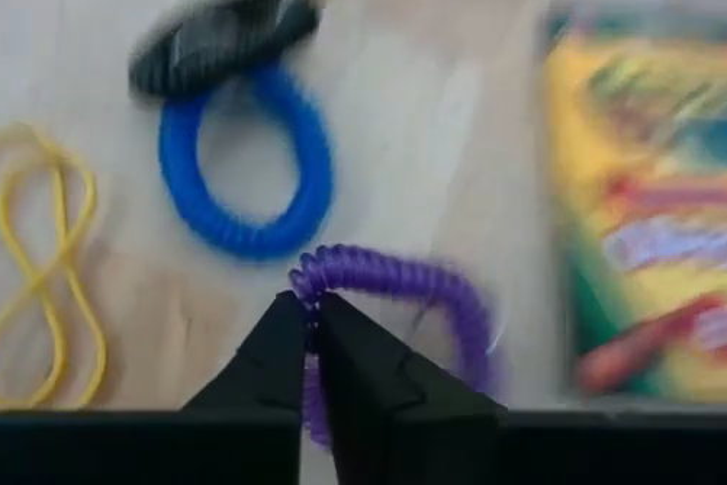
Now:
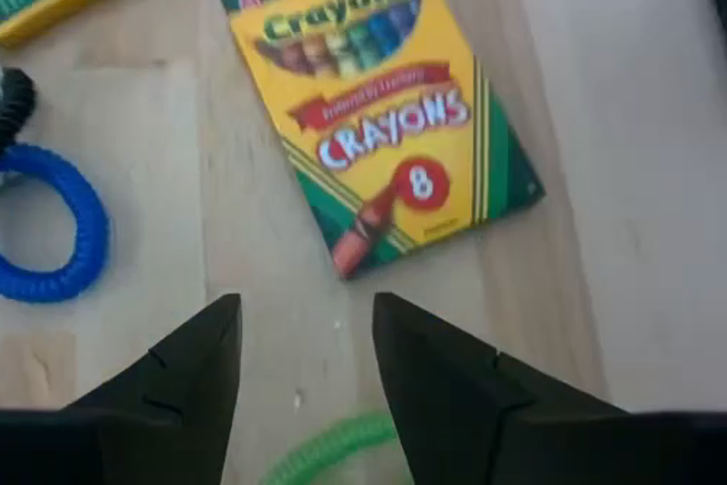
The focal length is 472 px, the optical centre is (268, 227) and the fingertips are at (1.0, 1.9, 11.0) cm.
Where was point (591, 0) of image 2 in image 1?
out of view
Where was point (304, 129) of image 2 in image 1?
[593, 209]
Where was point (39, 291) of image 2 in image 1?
[234, 240]
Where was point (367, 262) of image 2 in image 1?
[623, 386]
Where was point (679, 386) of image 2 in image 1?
out of view
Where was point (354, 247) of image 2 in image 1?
[615, 362]
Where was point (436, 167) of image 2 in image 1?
out of view
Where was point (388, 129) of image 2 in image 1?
[691, 253]
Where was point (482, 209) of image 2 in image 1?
out of view
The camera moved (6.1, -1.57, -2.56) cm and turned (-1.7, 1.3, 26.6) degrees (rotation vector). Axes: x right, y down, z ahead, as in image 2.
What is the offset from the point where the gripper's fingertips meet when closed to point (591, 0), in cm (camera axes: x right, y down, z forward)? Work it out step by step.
Match in image 1: out of view, so can't triangulate
Estimated depth ≈ 16.7 cm
Right of the camera ≈ 11.6 cm
Down from the camera ≈ -8.2 cm
From the fingertips = (right, down, depth) − fingertips = (11.6, -8.2, 16.7) − (1.0, 1.9, 11.0) = (10.6, -10.1, 5.7) cm
Would closing now pinch that exact spot? no
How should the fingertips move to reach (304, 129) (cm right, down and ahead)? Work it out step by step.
Match in image 1: (593, 209)
Lens distortion: small
With the camera's turn undone = (593, 209) rotated by (1.7, -1.3, -26.6) degrees = (535, 56)
Shift in x = 535 − 304 = 231 px
Pixels from centre = 535 − 268 = 267 px
Depth = (focal length × move right − pixels from centre × move ahead) / shift = (472 × 6.1 − 267 × (-2.56)) / 231 = (2879.2 − (-683.52)) / 231 = 3562.72 / 231 = 15.4 cm
Right of the camera = (x − centre x) × depth / focal length = (304 − 268) × 15.4 / 472 = 1.2 cm
Down from the camera = (y − centre y) × depth / focal length = (129 − 227) × 15.4 / 472 = -3.2 cm
From the fingertips = (right, down, depth) − fingertips = (1.2, -3.2, 15.4) − (1.0, 1.9, 11.0) = (0.2, -5.1, 4.4) cm
Would closing now pinch that exact spot? no
